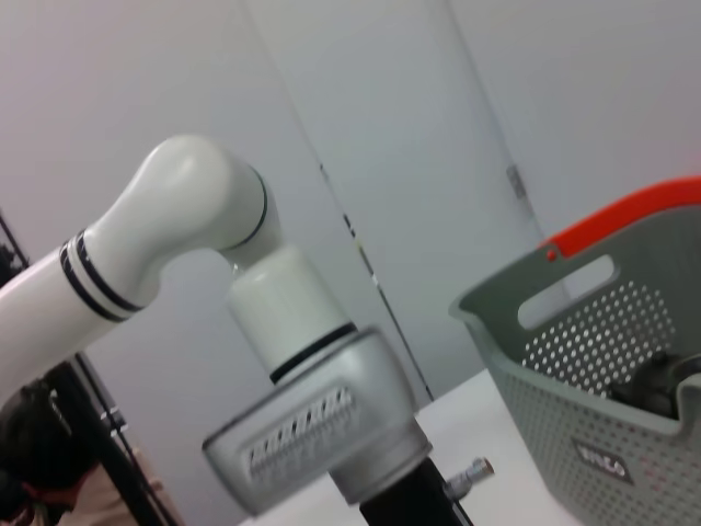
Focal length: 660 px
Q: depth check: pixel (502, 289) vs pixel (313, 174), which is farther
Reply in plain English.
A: Pixel (313, 174), by depth.
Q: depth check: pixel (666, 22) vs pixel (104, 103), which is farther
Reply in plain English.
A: Pixel (104, 103), by depth.
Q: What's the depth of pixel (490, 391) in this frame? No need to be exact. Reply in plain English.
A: The depth is 83 cm.
